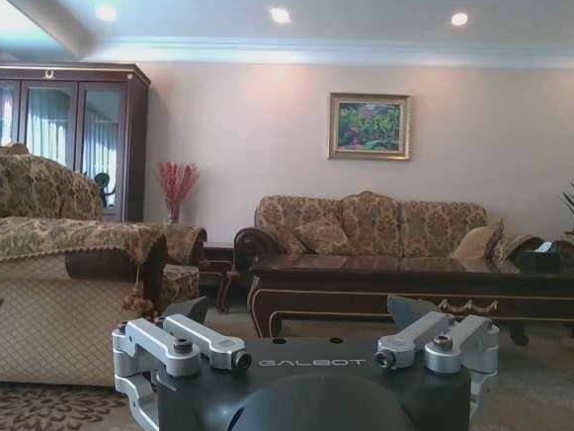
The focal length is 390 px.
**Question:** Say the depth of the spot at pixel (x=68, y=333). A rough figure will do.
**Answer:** About 145 centimeters

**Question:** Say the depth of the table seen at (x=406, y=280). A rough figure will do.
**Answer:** About 167 centimeters

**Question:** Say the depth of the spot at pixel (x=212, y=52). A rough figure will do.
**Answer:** About 381 centimeters

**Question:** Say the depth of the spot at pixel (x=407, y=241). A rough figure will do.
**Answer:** About 341 centimeters

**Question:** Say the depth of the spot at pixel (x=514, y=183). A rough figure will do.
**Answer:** About 377 centimeters

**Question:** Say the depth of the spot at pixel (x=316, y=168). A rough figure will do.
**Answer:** About 377 centimeters

